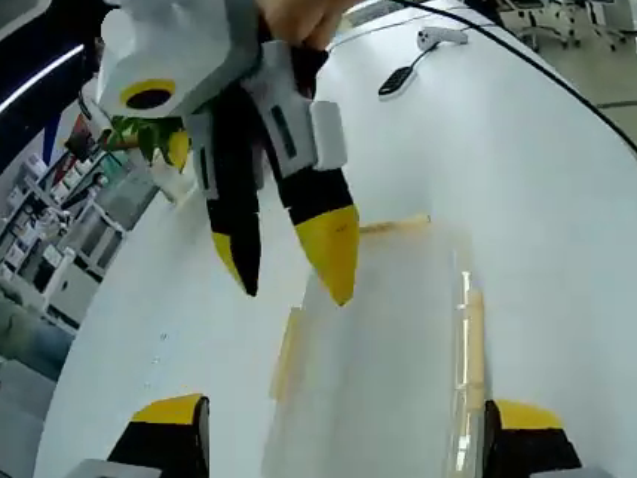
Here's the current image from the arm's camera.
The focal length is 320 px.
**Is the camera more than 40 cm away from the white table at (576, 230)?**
no

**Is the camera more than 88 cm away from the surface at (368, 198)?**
no

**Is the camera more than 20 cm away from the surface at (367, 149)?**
yes

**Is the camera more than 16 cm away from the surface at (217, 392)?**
yes

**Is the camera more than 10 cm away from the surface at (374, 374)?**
yes

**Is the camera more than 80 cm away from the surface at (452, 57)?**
no

